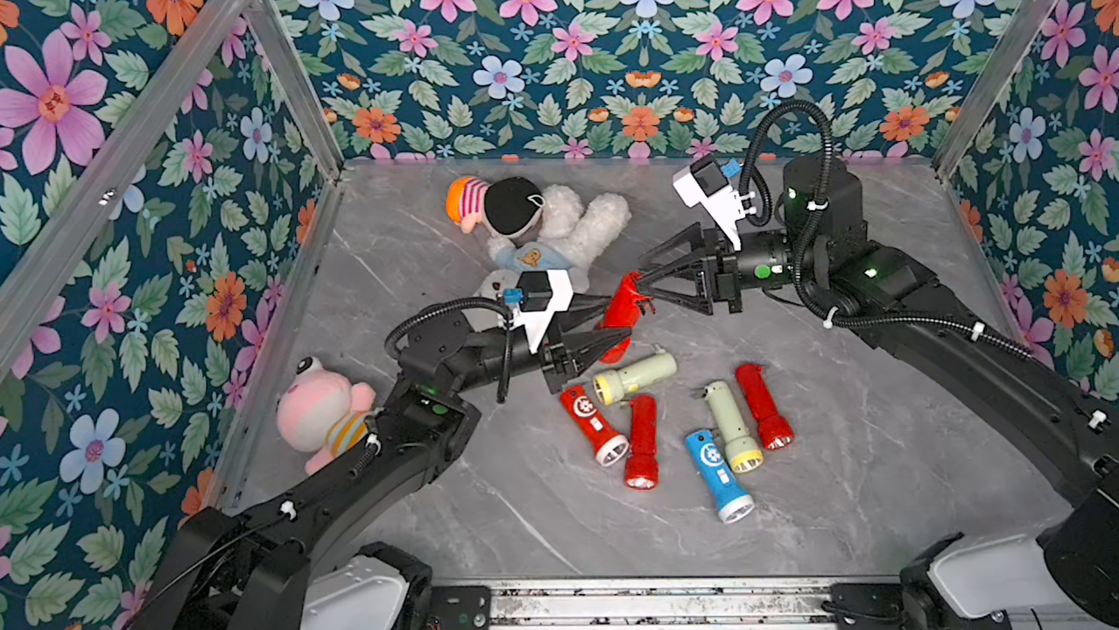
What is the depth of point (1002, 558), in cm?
55.3
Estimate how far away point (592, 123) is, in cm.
119.9
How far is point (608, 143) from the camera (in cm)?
123.0
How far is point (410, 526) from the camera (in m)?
0.824
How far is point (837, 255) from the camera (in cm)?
58.9
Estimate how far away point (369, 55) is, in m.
1.078
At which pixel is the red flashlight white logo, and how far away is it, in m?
(610, 449), 0.844 m
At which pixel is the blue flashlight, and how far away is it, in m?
(735, 506), 0.795 m
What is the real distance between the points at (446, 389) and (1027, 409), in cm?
48.6
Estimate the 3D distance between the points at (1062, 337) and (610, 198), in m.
0.715
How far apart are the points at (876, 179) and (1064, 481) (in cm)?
83.3
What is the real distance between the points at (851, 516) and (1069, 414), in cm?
45.3
